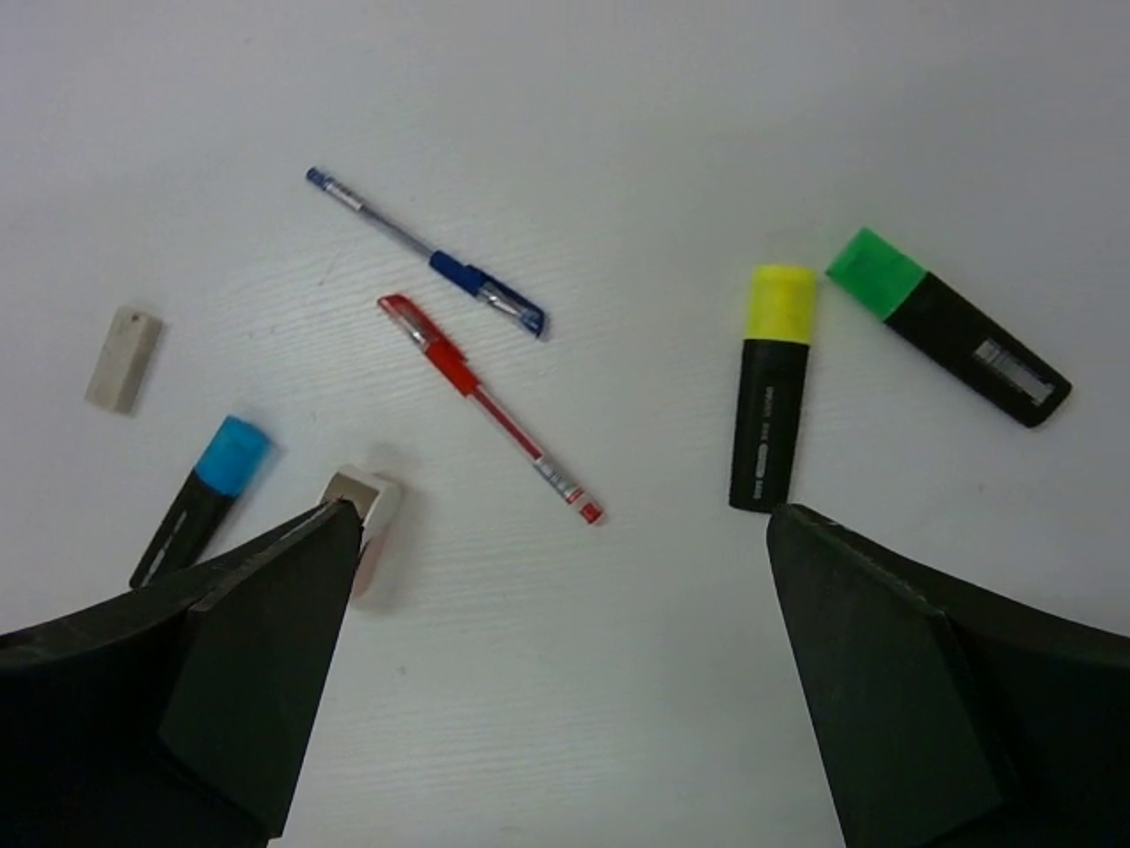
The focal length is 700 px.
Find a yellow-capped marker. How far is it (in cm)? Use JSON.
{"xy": [774, 386], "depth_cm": 28.9}
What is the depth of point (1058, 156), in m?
0.28
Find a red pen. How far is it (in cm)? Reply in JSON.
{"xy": [491, 407], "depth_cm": 32.4}
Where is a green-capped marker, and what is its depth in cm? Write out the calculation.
Pixel: (949, 327)
Edge pixels: (844, 248), (1053, 411)
Size in the image = √((1053 - 844)² + (411 - 248)²) = 265 px
Real size ≈ 10.4 cm
Distance from the camera = focal length × real size / size in the image = 700 × 10.4 / 265 = 27.5 cm
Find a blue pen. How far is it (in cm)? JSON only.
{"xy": [424, 251], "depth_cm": 33.5}
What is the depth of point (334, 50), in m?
0.36
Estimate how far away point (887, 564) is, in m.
0.10
